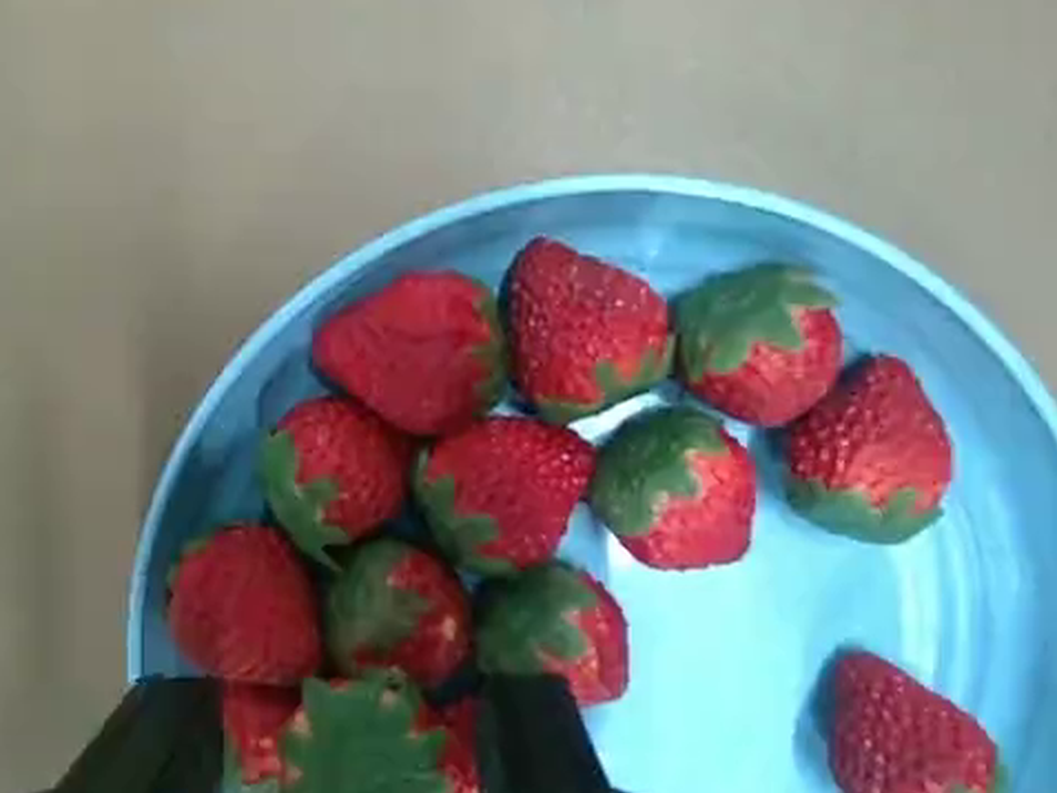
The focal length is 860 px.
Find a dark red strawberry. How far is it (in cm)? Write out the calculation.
Pixel: (524, 483)
Opposite edges: (414, 465), (569, 517)
Size in pixels = sqrt((569 - 414)^2 + (517 - 465)^2) = 163 px
Real size ≈ 3.2 cm
Depth = focal length * real size / size in pixels = 860 * 3.2 / 163 = 16.9 cm
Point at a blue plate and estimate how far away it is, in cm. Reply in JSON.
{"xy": [1000, 546], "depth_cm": 17.7}
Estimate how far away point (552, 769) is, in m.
0.111
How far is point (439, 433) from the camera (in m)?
0.166
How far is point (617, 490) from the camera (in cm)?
16.5
